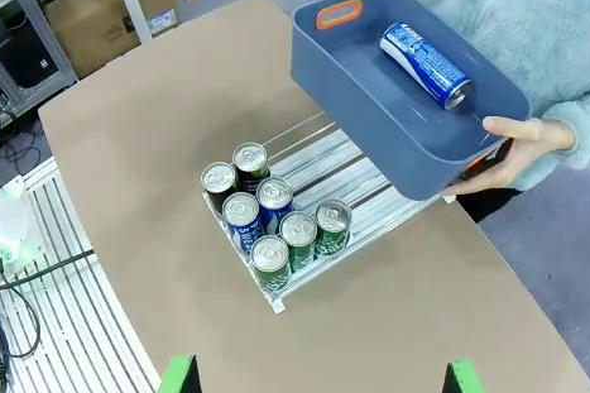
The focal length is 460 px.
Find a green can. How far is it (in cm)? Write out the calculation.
Position in the image: (334, 215)
Edges: (317, 228), (349, 228)
Apparent span = 349 - 317 = 32 px
Real span ~ 4.3 cm
Depth = focal length * real span / apparent span = 460 * 4.3 / 32 = 61.8 cm
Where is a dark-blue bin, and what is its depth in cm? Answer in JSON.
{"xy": [368, 99], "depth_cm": 49.0}
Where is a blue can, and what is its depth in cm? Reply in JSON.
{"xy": [241, 209], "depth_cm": 62.8}
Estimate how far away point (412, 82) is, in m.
0.600
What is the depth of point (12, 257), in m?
0.862
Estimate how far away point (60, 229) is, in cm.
91.4
